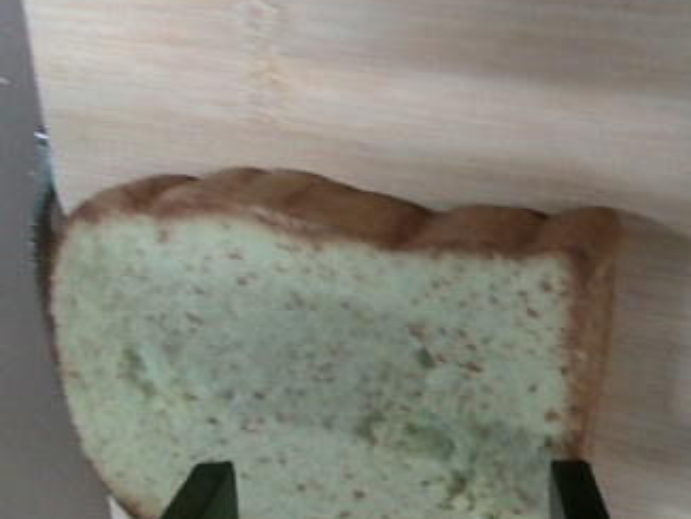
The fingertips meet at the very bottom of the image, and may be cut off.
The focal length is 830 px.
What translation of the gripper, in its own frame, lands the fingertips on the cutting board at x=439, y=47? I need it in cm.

right by 0.9 / up by 8.9 / forward by 1.6

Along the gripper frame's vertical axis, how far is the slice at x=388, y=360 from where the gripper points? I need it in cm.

up by 2.2

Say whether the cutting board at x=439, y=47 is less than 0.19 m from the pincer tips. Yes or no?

yes

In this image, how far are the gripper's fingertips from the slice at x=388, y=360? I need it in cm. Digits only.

2.8

